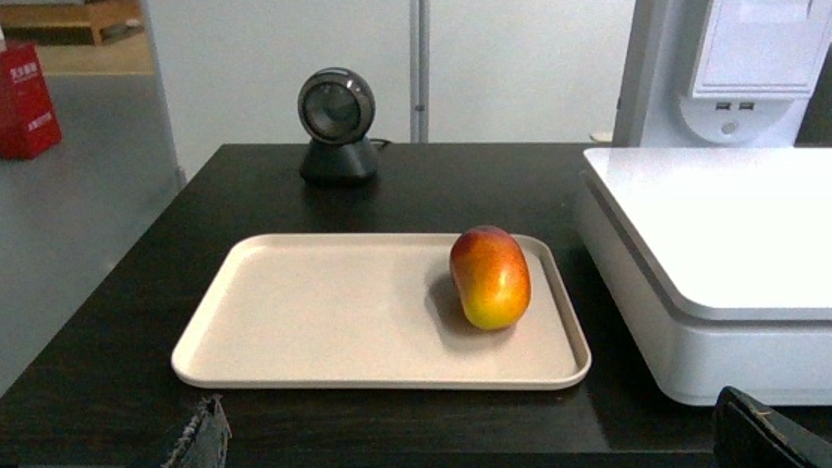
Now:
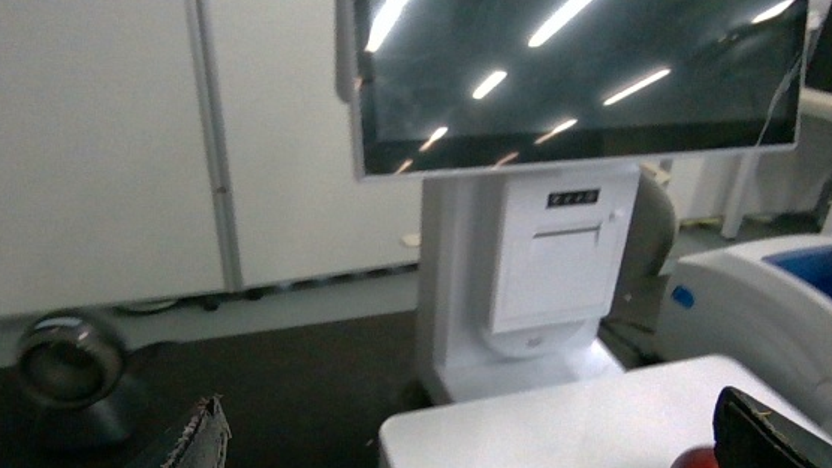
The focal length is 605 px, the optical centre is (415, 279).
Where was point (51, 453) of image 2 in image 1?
[310, 182]
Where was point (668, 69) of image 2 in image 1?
out of view
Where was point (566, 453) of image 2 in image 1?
[752, 177]
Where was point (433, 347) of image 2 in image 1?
[630, 128]
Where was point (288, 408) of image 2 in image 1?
[492, 180]
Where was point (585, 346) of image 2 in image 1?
[780, 147]
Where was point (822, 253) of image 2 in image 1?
out of view
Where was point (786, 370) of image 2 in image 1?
out of view
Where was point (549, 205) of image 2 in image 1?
out of view
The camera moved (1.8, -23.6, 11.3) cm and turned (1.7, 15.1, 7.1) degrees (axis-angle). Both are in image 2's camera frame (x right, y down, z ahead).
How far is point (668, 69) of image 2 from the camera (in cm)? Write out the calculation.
Same point in image 1: out of view, so can't triangulate
Depth by eye: about 45.3 cm
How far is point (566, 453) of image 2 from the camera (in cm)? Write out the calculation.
Same point in image 1: (752, 177)
Lens distortion: small
With the camera's turn undone = (752, 177) rotated by (-1.7, -15.1, -7.1) degrees = (553, 177)
Shift in y = 177 - 453 = -276 px
Pixels from centre = 177 - 279 = -102 px
Depth = (focal length * move down - pixels from centre * move ahead) / shift = (605 * (-23.6) - (-102) * 11.3) / (-276) = (-14278 - (-1152.6)) / (-276) = -13125.4 / (-276) = 47.6 cm
